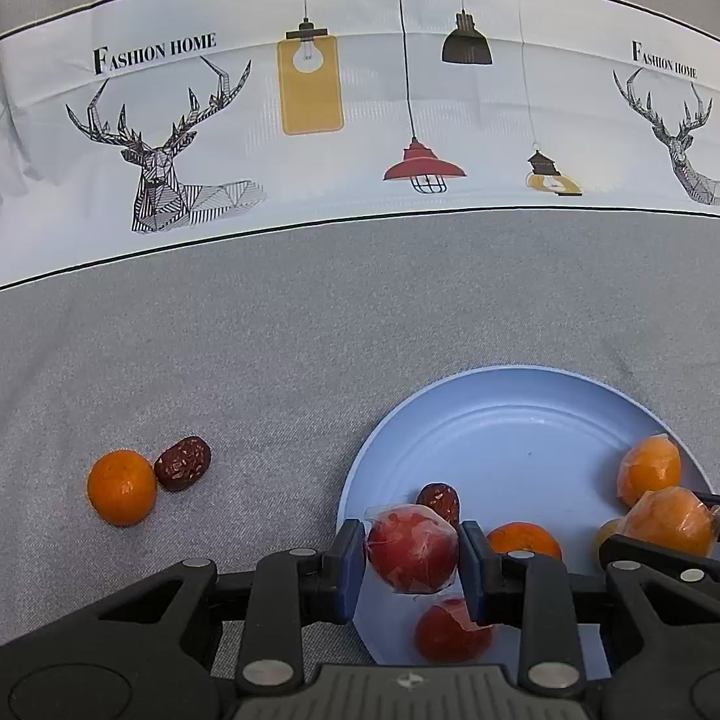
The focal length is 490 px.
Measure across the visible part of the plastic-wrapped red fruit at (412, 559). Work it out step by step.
True span ≈ 2.9 cm
Endpoints: (412, 504), (412, 594)
Span in pixels = 594 − 504 = 90 px
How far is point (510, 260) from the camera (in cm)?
36.8
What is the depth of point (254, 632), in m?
0.071
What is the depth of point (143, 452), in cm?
24.0
